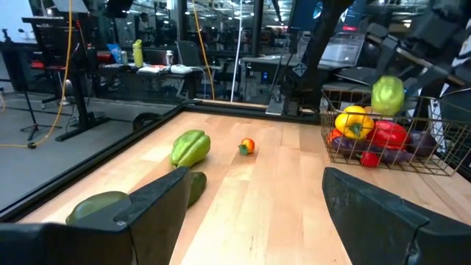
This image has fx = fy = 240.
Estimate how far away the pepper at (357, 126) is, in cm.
50.3
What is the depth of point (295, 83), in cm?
70.1
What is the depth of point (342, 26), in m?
1.29
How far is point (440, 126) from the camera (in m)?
0.61
